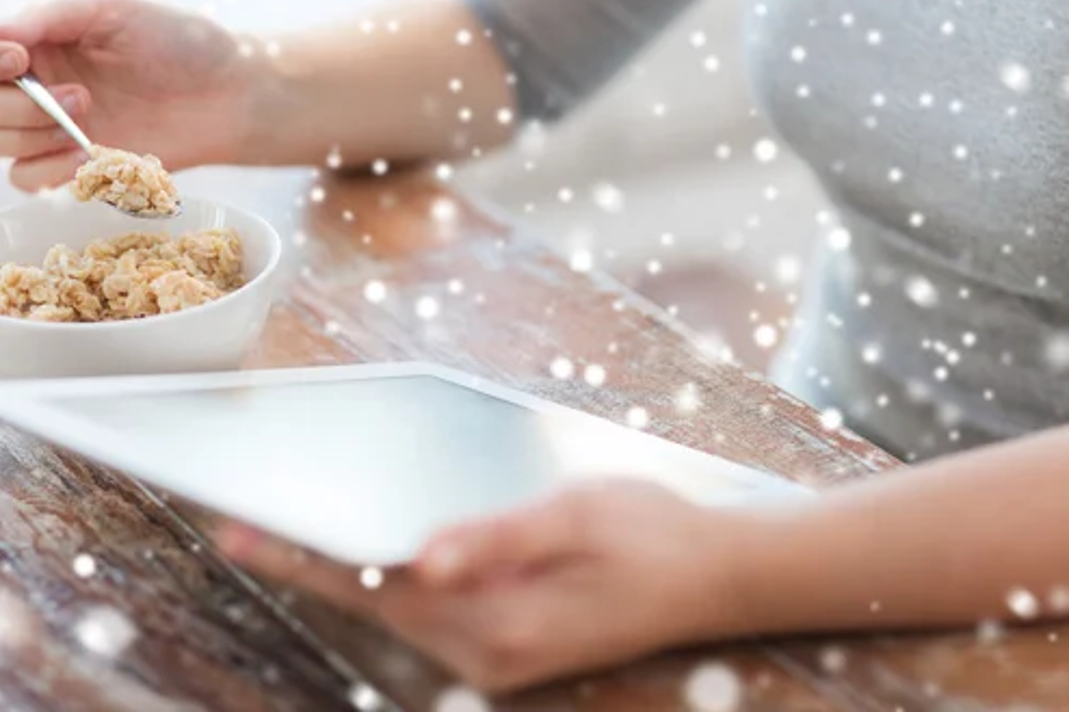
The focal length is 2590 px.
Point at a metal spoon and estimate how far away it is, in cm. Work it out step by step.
Location: (74, 133)
Endpoints: (20, 76), (154, 217)
Size in pixels = sqrt((154 - 20)^2 + (217 - 76)^2) = 195 px
Actual size: about 7.8 cm
Depth = focal length * actual size / size in pixels = 2590 * 7.8 / 195 = 103.6 cm
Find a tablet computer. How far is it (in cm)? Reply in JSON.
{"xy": [353, 449], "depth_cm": 84.2}
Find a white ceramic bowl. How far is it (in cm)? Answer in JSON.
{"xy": [107, 338], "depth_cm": 87.6}
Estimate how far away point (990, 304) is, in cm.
109.1
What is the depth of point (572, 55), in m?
1.256
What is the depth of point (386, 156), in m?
1.182
